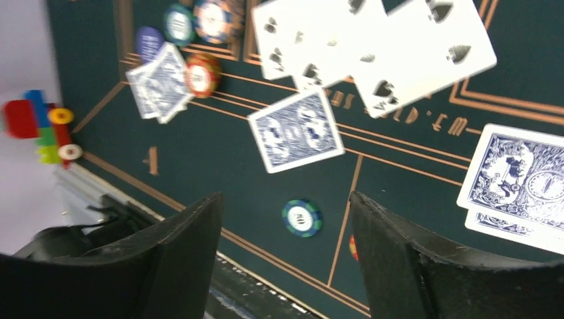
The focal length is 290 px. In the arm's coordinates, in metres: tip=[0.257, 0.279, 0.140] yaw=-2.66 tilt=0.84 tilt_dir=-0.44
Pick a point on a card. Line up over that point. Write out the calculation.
Card: at (294, 129)
Going straight down, the gripper lands at: (363, 172)
Gap right in the picture ≈ -0.066 m
Gap up in the picture ≈ 0.034 m
Picture right, in the arm's axes = (cos(yaw), sin(yaw)) = (cos(-2.66), sin(-2.66)) = (-0.886, -0.463)
Picture up, in the arm's axes = (-sin(yaw), cos(yaw)) = (0.463, -0.886)
Move = gap right × picture right + gap up × picture up = -0.066 × (-0.886, -0.463) + 0.034 × (0.463, -0.886) = (0.074, 0.000) m
Goal = tip + move = (0.257, 0.279) + (0.074, 0.000) = (0.331, 0.279) m
Distance to move = √(0.074² + 0.000²) = 0.074 m
Lined up before moving (within 0.02 m)? 0.074 ≥ 0.02, so no
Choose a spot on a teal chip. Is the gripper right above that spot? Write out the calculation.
Teal chip: at (302, 216)
Going straight down, the gripper lands at: (363, 172)
Gap right in the picture ≈ -0.059 m
Gap up in the picture ≈ -0.050 m
Picture right, in the arm's axes = (cos(yaw), sin(yaw)) = (cos(-2.66), sin(-2.66)) = (-0.886, -0.463)
Picture up, in the arm's axes = (-sin(yaw), cos(yaw)) = (0.463, -0.886)
Move = gap right × picture right + gap up × picture up = -0.059 × (-0.886, -0.463) + (-0.050) × (0.463, -0.886) = (0.029, 0.072) m
Goal = tip + move = (0.257, 0.279) + (0.029, 0.072) = (0.286, 0.351) m
Distance to move = √(0.029² + 0.072²) = 0.078 m
Lined up (within 0.02 m)? 0.078 ≥ 0.02, so no
